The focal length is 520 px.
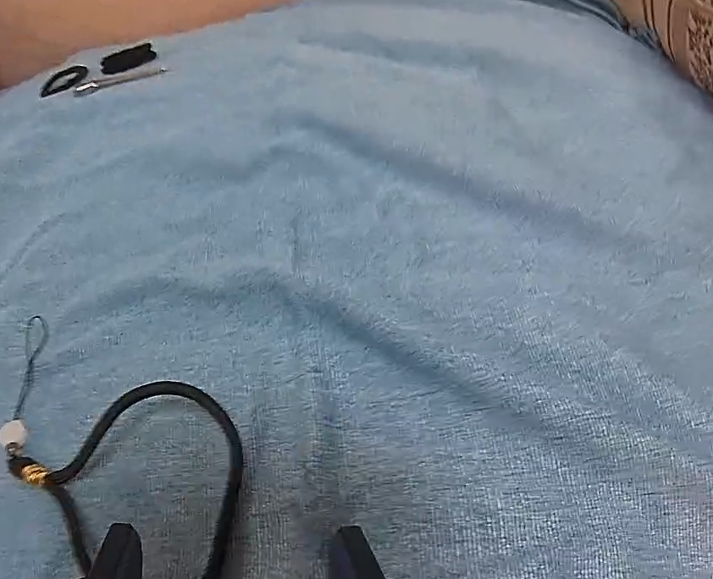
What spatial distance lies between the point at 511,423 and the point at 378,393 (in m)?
0.046

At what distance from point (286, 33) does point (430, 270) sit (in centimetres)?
30.8

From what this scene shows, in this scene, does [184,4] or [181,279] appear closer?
[181,279]

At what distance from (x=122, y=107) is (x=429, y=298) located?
0.290 metres

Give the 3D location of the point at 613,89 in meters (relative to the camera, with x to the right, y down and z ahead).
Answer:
(0.189, -0.150, 0.323)

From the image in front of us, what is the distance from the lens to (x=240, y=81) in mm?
352

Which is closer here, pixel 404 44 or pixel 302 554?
pixel 302 554

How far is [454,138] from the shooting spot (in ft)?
0.909

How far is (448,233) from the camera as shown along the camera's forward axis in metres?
0.228

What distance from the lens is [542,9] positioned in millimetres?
435

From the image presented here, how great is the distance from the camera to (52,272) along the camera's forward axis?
237 millimetres

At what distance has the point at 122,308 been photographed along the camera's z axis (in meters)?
0.213

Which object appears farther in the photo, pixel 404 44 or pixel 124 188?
pixel 404 44

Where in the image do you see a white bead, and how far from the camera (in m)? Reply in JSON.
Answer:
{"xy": [13, 433], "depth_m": 0.169}

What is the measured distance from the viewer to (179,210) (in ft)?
0.847

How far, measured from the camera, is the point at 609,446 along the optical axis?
0.151m

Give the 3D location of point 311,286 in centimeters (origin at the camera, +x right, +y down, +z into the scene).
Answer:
(-1.8, -0.1, 21.0)

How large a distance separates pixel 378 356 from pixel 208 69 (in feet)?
1.001
